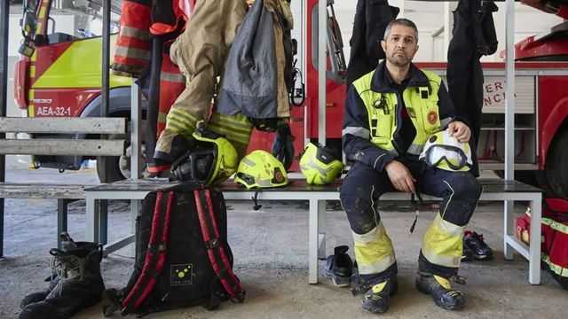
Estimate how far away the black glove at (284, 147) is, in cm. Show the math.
Opposite edges: (286, 123), (286, 170)
Real size ≈ 30.6 cm
Size in the image = 170 - 123 = 47 px
Focal length ≈ 430 px
Depth = focal length · real size / size in the image = 430 · 30.6 / 47 = 280.0 cm
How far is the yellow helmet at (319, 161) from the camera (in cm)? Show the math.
Opposite edges: (299, 165), (344, 165)
Real size ≈ 25.1 cm
Size in the image = 344 - 299 = 45 px
Depth = focal length · real size / size in the image = 430 · 25.1 / 45 = 239.8 cm
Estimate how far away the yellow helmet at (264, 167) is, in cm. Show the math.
Opposite edges: (233, 178), (288, 178)
Real size ≈ 29.2 cm
Size in the image = 288 - 233 = 55 px
Depth = focal length · real size / size in the image = 430 · 29.2 / 55 = 228.3 cm
